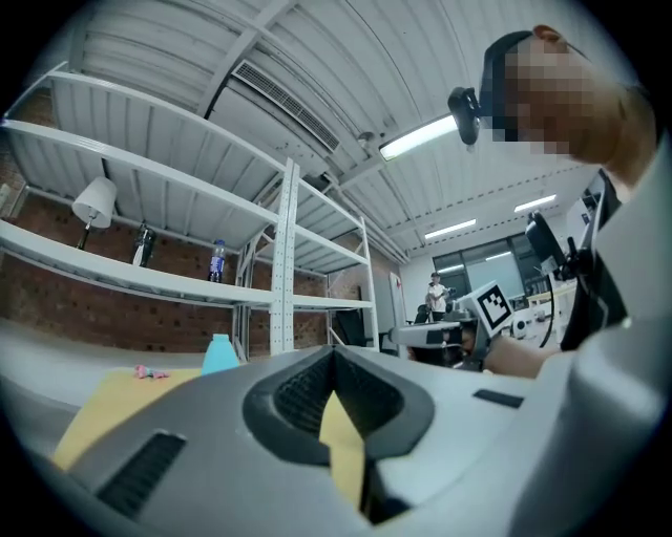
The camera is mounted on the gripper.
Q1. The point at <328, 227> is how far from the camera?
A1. 166.8 cm

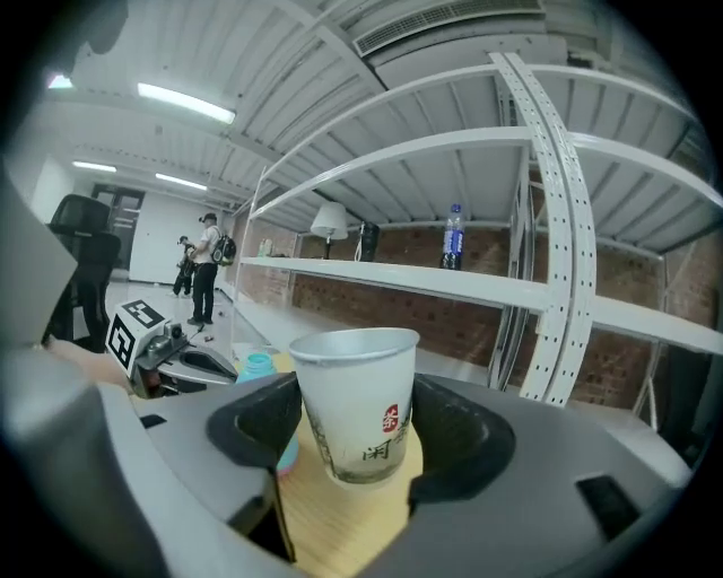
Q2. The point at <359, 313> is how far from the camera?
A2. 133.1 cm

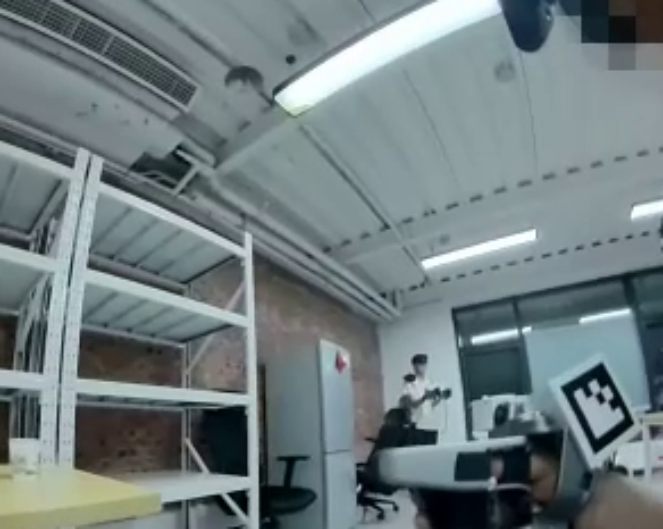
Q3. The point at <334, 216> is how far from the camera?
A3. 357.2 cm

